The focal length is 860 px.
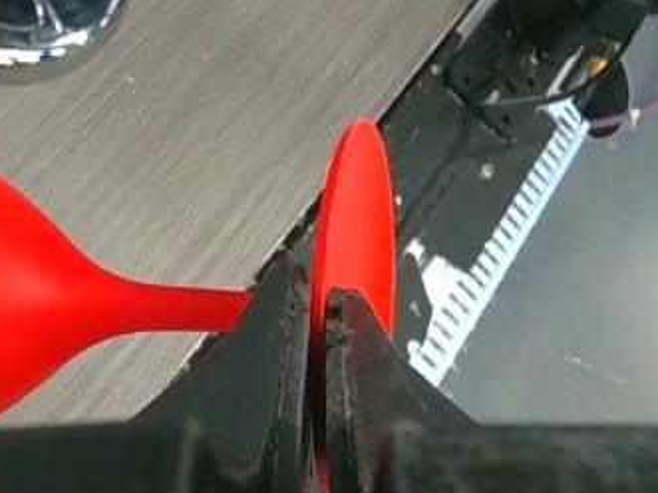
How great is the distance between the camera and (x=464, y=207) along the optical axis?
57.8cm

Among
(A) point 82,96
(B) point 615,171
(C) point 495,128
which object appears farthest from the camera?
(B) point 615,171

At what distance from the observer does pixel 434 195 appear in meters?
0.57

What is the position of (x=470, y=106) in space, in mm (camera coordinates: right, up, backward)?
(98, 98, -593)

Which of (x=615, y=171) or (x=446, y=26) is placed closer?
(x=446, y=26)

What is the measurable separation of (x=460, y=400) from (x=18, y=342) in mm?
413

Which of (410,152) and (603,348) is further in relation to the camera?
(603,348)

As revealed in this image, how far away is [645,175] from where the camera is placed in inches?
26.03

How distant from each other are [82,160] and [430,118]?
23.5 centimetres

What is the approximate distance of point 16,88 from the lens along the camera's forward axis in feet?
1.51

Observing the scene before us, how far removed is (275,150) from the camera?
524 mm

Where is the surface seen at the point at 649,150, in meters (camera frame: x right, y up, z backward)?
(0.252, 0.077, -0.669)

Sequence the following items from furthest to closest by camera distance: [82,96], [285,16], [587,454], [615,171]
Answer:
1. [615,171]
2. [285,16]
3. [82,96]
4. [587,454]

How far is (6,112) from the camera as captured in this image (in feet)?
1.50

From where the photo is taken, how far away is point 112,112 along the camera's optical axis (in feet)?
1.58

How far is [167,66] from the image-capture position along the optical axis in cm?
50.2

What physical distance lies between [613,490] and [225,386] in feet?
0.21

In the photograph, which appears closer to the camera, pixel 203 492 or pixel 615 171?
pixel 203 492

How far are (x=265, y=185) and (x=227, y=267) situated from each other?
56mm

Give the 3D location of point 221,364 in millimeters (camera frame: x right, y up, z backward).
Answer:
(-13, -14, -103)

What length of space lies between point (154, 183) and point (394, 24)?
208mm

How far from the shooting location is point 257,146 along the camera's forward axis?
51.9cm

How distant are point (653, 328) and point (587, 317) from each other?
0.209 ft
